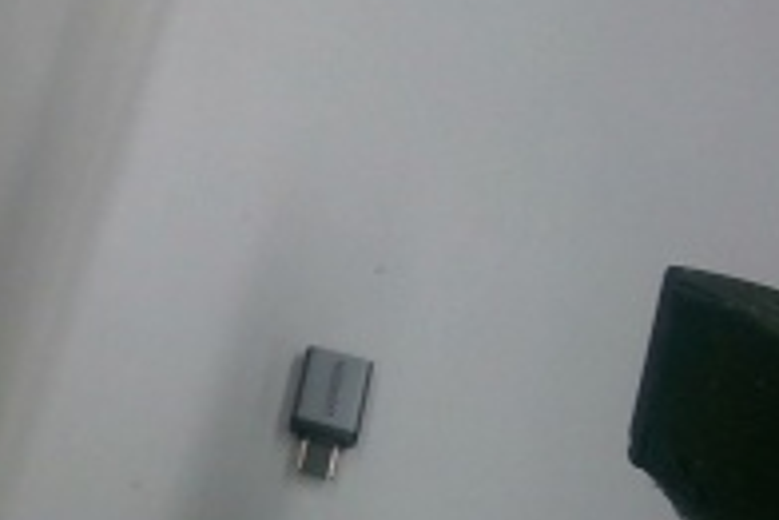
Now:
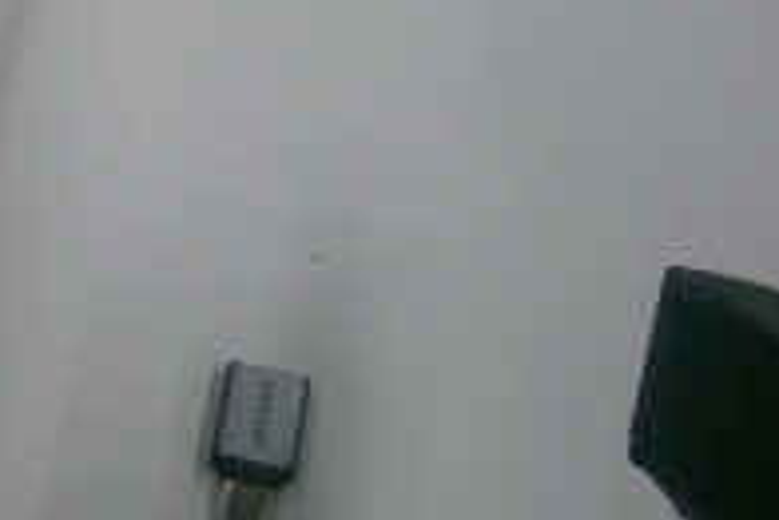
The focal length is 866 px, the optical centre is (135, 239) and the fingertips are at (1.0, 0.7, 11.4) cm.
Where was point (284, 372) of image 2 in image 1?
[352, 356]
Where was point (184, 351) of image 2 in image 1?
[271, 336]
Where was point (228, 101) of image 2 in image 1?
[315, 140]
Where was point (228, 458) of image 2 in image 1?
[305, 421]
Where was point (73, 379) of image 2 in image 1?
[180, 353]
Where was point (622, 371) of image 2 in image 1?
[629, 371]
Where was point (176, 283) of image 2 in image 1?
[266, 282]
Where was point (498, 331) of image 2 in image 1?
[533, 335]
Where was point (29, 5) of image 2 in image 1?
[154, 58]
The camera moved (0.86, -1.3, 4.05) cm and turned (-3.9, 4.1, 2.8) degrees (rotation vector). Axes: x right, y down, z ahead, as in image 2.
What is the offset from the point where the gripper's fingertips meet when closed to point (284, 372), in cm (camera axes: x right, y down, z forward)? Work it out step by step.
Match in image 1: (352, 356)
Lens distortion: small
Corrected for the turn = (352, 356) rotated by (3.9, -4.1, -2.8) degrees = (290, 286)
Parallax in y = 286 - 372 = -86 px
Pixels from centre = 286 - 239 = 47 px
Depth = (focal length × move down - pixels from centre × move ahead) / parallax = (866 × (-1.3) - 47 × 4.05) / (-86) = (-1125.8 - 190.35) / (-86) = -1316.15 / (-86) = 15.3 cm
Right of the camera = (x - centre x) × depth / focal length = (284 - 135) × 15.3 / 866 = 2.6 cm
Down from the camera = (y - centre y) × depth / focal length = (372 - 239) × 15.3 / 866 = 2.3 cm
Offset = (right, down, depth) - fingertips = (2.6, 2.3, 15.3) - (1.0, 0.7, 11.4) = (1.6, 1.6, 3.9) cm
Is that point where the fingertips would close? no
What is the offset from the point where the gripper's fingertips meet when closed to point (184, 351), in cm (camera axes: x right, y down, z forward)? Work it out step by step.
Match in image 1: (271, 336)
Lens distortion: small
Corrected for the turn = (271, 336) rotated by (3.9, -4.1, -2.8) degrees = (211, 271)
Parallax in y = 271 - 351 = -80 px
Pixels from centre = 271 - 239 = 32 px
Depth = (focal length × move down - pixels from centre × move ahead) / parallax = (866 × (-1.3) - 32 × 4.05) / (-80) = (-1125.8 - 129.6) / (-80) = -1255.4 / (-80) = 15.7 cm
Right of the camera = (x - centre x) × depth / focal length = (184 - 135) × 15.7 / 866 = 0.9 cm
Down from the camera = (y - centre y) × depth / focal length = (351 - 239) × 15.7 / 866 = 2.0 cm
Offset = (right, down, depth) - fingertips = (0.9, 2.0, 15.7) - (1.0, 0.7, 11.4) = (-0.1, 1.3, 4.3) cm
Is that point where the fingertips would close? no
